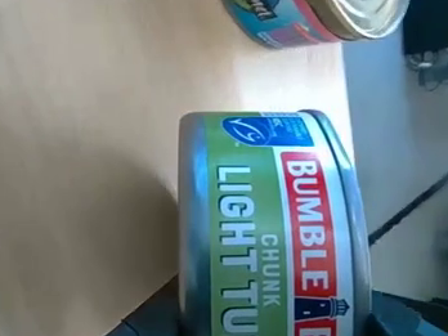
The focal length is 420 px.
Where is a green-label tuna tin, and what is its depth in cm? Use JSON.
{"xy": [272, 265], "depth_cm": 7.1}
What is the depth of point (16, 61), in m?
0.107
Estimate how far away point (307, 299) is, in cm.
7.2
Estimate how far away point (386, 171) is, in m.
2.401
